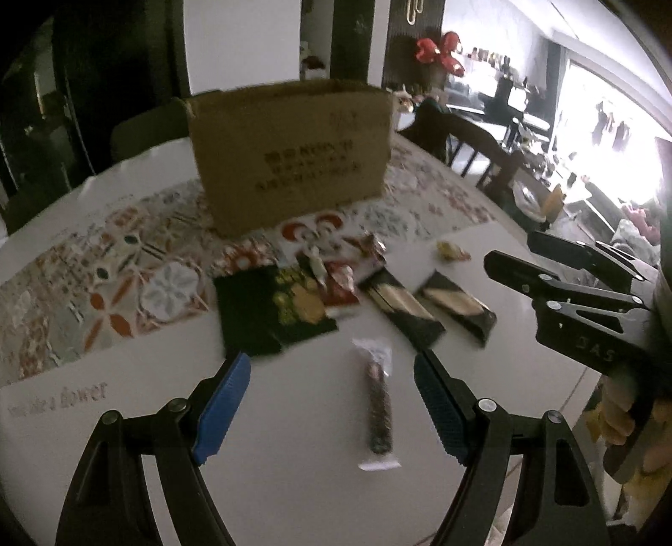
Prompt: How far from the camera would you say point (355, 144) is? I need it in centimeters. Digits only.
Response: 27.7

Prompt: What distance is the dark green packet at (272, 306) from the camera at? I need it in centimeters. Digits only.
Response: 22.4

Prompt: What's the camera depth reading for the open cardboard box at (293, 146)? I need it in centimeters. Digits only.
Response: 24.4

Prompt: Do you see a yellow wrapped sweet anywhere?
Response: Yes.

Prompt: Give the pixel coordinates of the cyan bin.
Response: No cyan bin in view.

